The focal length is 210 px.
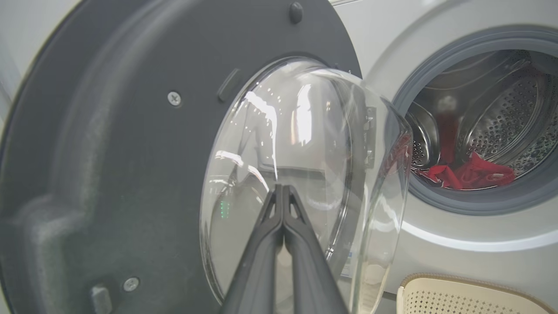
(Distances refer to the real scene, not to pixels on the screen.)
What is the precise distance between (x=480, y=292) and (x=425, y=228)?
147 mm

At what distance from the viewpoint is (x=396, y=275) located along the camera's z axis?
0.494m

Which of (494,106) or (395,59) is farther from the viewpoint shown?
(494,106)

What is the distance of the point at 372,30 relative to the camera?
33.9 cm

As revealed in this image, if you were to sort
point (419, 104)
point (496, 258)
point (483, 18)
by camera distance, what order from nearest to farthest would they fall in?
point (483, 18), point (496, 258), point (419, 104)

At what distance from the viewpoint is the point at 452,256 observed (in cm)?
43.5

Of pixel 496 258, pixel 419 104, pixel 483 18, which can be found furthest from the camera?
pixel 419 104

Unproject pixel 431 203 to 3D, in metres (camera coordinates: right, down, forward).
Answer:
(0.305, 0.106, 0.419)

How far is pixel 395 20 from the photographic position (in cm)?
32.2

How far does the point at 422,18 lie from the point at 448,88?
328mm

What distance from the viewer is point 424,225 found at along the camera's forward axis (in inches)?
17.17

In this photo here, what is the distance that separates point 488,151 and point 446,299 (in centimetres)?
40.8

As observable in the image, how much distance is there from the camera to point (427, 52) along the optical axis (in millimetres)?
321

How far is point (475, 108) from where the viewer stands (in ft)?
1.748

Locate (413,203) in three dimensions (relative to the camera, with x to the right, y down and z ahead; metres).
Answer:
(0.276, 0.107, 0.431)

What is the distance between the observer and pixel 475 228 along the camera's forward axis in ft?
1.304

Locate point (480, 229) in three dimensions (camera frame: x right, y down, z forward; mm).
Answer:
(388, 151, 395)

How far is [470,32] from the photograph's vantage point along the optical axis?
0.951 ft

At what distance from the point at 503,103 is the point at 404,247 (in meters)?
0.432

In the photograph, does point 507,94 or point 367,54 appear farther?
point 507,94

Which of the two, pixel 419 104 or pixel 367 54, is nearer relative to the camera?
pixel 367 54

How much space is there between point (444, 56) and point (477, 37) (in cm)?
4.6

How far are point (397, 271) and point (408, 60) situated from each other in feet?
1.499
